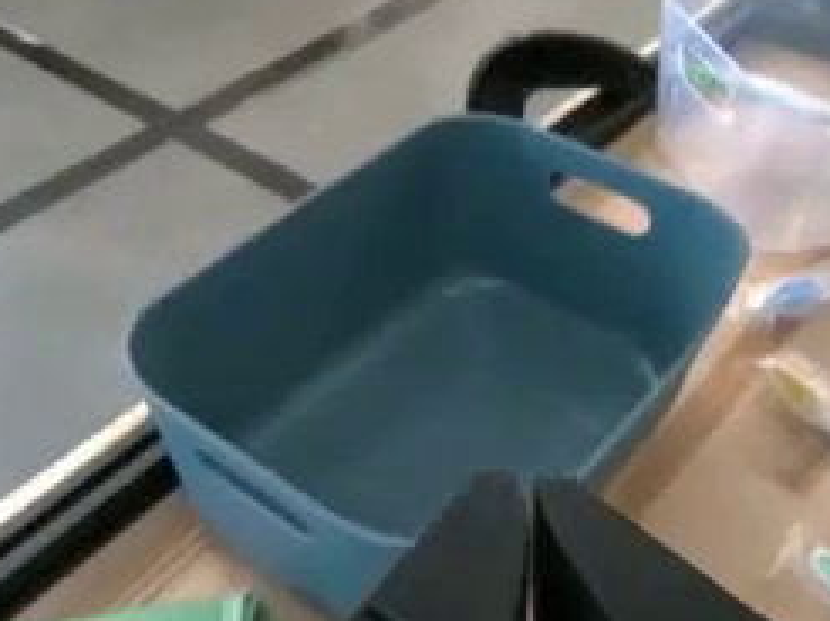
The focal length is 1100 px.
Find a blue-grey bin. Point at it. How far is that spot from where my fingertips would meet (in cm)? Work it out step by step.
Where the fingertips would meet: at (523, 545), depth ≈ 11.0 cm
Blue-grey bin: at (440, 345), depth ≈ 45.4 cm
Ahead = object depth - fingertip depth = 45.4 - 11.0 = 34.4 cm
Right of the fingertips ≈ -0.2 cm
Down from the fingertips ≈ -2.2 cm
Straight-line distance = √(ahead² + right² + down²) = √(34.4² + (-0.2)² + (-2.2)²) = 34.5 cm
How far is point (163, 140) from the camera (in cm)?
213.6
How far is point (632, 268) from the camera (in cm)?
43.8
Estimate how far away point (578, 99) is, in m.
0.585
